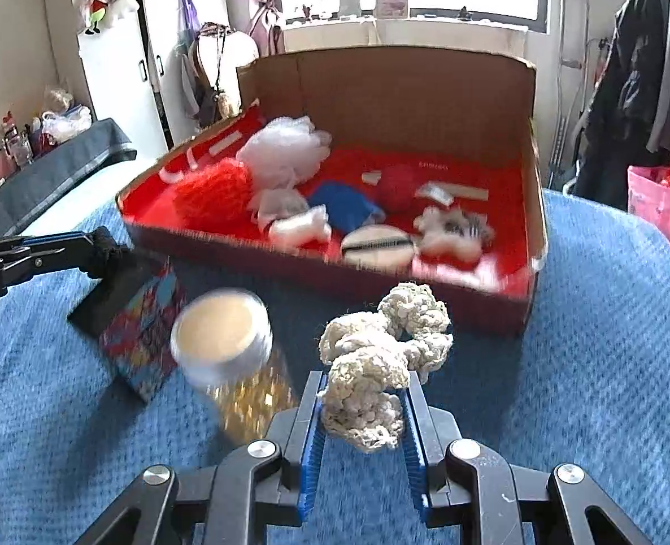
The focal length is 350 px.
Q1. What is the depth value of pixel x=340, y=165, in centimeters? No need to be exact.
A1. About 40 cm

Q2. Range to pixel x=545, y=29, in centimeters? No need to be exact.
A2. About 116 cm

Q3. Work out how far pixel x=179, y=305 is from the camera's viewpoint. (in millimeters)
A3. About 208 mm

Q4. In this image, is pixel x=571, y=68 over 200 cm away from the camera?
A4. No

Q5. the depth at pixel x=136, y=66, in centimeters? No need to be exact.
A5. About 135 cm

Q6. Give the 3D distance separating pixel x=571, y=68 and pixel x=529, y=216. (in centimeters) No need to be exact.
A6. About 162 cm

